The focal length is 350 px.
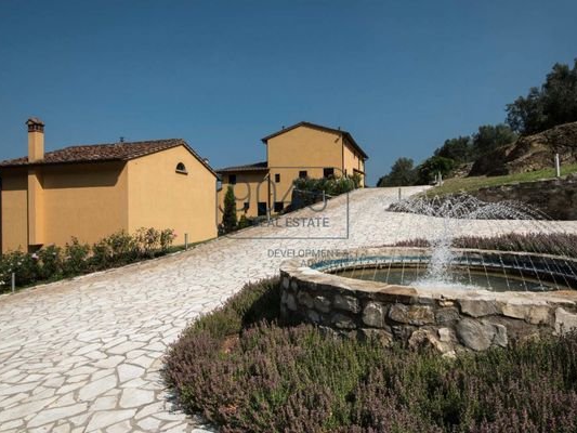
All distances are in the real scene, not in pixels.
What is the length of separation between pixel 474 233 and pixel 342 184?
1305cm

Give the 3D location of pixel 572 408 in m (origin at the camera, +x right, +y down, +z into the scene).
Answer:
(1.64, 1.11, 2.04)

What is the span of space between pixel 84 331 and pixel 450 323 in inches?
205

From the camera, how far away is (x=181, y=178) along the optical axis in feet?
60.8

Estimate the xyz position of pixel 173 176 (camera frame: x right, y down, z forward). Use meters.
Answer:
(-5.95, -2.05, 17.99)

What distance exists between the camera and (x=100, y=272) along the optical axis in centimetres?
1010

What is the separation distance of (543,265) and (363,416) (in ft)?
15.6

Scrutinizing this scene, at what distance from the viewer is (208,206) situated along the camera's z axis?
2087 cm

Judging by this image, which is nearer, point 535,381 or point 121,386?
point 535,381

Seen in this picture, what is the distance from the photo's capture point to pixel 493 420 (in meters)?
2.20

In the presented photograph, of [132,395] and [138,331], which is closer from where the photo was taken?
[132,395]

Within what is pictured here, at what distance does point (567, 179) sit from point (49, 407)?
48.1 ft

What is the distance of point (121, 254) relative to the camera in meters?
12.5

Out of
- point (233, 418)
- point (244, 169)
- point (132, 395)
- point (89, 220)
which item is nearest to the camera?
point (233, 418)

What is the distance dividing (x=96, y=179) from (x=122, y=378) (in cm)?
1395

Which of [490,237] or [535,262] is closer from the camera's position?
[535,262]

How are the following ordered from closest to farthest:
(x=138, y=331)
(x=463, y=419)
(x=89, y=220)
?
(x=463, y=419) → (x=138, y=331) → (x=89, y=220)

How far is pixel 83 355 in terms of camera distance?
448 centimetres

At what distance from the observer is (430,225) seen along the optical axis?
13.2 metres

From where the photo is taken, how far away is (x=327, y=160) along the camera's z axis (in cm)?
2968

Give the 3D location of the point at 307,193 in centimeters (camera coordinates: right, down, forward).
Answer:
(122, -148, 2219)

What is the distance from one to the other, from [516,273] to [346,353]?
407cm

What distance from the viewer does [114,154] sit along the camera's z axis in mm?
15885
